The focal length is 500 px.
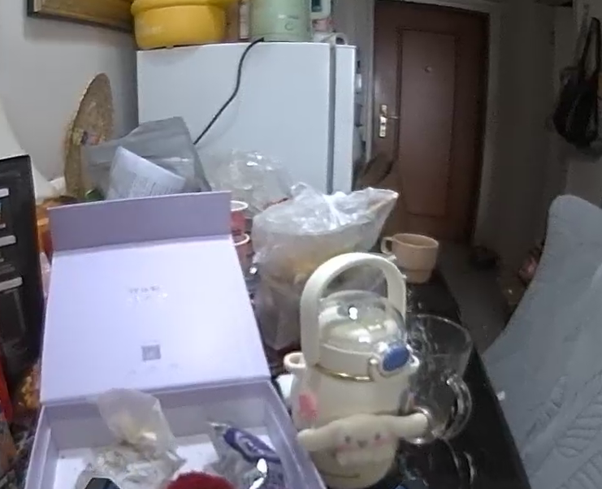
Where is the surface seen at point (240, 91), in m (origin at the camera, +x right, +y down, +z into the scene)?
(-0.132, -0.357, 1.111)

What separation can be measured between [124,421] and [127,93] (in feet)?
3.538

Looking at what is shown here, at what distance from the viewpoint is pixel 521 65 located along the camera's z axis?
10.197 feet

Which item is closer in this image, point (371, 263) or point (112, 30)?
point (371, 263)

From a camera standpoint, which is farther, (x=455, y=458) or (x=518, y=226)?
(x=518, y=226)

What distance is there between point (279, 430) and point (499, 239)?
349.9cm

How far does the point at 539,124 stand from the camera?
2.884 meters

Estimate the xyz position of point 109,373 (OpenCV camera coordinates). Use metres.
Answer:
(-0.182, 0.118, 0.437)

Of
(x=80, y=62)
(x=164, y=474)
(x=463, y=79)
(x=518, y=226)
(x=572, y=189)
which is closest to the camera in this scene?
(x=164, y=474)

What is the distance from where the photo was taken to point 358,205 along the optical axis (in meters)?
0.613

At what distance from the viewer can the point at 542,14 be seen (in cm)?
279.9

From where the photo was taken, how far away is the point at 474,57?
3654 millimetres

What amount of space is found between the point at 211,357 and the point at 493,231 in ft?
11.944

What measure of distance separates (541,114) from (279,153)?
2.412 metres

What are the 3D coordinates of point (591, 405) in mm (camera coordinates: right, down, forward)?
(324, 157, 462)

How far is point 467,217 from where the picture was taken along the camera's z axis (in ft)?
13.131

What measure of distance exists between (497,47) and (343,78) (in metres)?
3.069

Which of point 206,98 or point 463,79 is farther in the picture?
point 463,79

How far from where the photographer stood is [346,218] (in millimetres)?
598

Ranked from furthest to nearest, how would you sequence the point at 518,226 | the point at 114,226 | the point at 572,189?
the point at 518,226, the point at 572,189, the point at 114,226

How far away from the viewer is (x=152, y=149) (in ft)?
2.370

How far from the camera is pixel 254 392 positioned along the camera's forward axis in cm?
46.2

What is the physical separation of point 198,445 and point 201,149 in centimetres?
83.9
